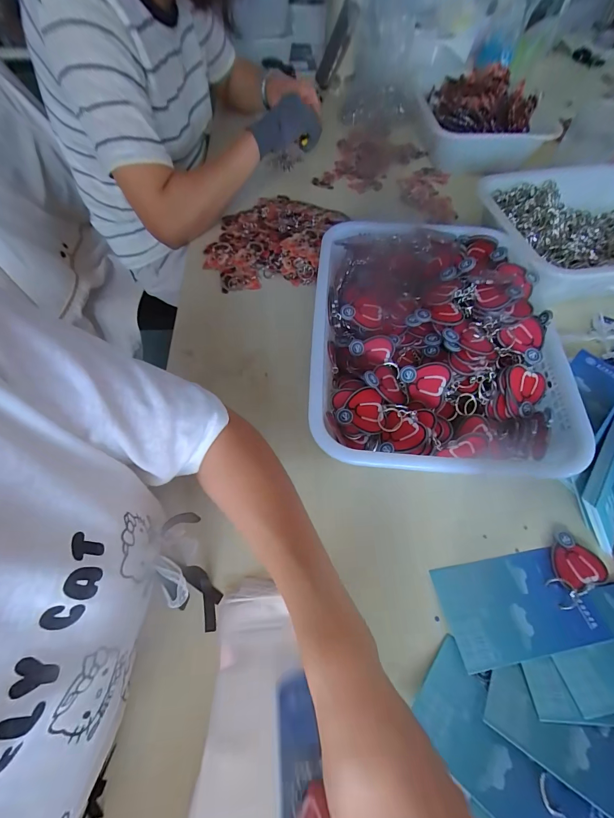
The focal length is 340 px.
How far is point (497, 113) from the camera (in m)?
0.657
